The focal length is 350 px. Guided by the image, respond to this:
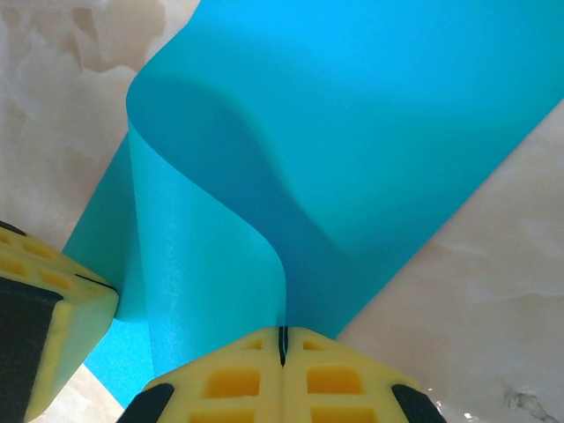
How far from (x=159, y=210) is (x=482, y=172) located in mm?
94

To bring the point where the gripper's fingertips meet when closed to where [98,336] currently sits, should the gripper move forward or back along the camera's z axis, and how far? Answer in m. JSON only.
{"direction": "forward", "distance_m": 0.022}

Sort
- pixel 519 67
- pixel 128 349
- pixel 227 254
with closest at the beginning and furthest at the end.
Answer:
pixel 519 67
pixel 227 254
pixel 128 349

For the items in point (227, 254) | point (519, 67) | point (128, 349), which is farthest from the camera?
point (128, 349)

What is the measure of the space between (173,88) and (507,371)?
12.3 centimetres

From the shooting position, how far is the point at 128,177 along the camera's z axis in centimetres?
11.9

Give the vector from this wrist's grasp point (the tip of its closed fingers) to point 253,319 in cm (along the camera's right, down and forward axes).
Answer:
(-0.9, -0.3, 1.3)

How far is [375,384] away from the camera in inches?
2.46

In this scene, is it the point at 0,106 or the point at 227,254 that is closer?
the point at 227,254

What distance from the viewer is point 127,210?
0.396ft

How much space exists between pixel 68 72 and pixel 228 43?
0.066m

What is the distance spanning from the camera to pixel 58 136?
0.421 ft

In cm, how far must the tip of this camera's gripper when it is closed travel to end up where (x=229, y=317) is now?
2.3

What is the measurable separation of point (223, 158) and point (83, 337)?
68mm

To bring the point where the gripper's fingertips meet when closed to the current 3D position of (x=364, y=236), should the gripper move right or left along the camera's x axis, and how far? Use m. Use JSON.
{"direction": "right", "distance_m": 0.022}

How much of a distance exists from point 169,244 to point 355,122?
68 mm

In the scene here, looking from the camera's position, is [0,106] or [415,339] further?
[0,106]

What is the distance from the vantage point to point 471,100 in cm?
8.3

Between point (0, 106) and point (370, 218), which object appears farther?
point (0, 106)

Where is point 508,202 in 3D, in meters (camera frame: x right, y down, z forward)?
(0.055, -0.003, 0.083)

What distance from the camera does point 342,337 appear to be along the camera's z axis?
99mm

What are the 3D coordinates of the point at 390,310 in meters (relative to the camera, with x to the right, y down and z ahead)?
(0.030, 0.026, 0.094)

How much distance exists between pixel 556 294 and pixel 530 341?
0.51 inches

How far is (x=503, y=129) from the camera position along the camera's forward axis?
82mm

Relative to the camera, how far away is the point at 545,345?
0.083 m

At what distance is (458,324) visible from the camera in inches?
3.51

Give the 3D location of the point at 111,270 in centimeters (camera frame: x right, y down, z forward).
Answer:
(-6.2, 2.0, 12.6)
